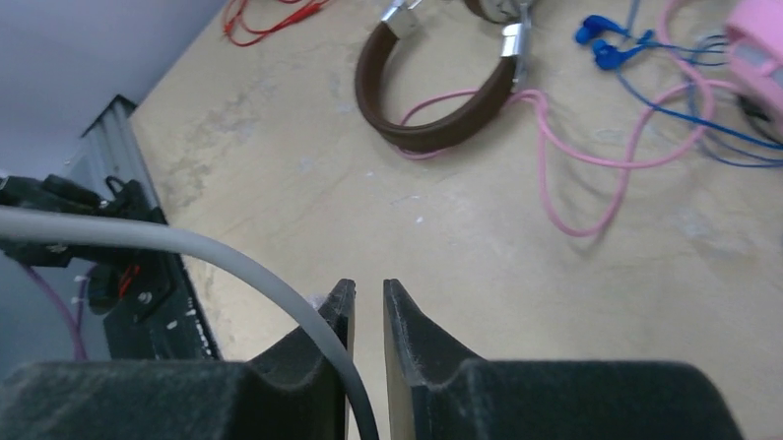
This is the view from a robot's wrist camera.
the pink over-ear headphones at <755, 20> L/R of the fingertips ... Right.
the brown headphones at <424, 138> lateral side relative to the gripper ... Right.
the pink over-ear headphones at <755, 20> axial distance ahead of gripper ... 0.123 metres.
TCP advance needed to reach the brown headphones at <424, 138> ... 0.198 metres.
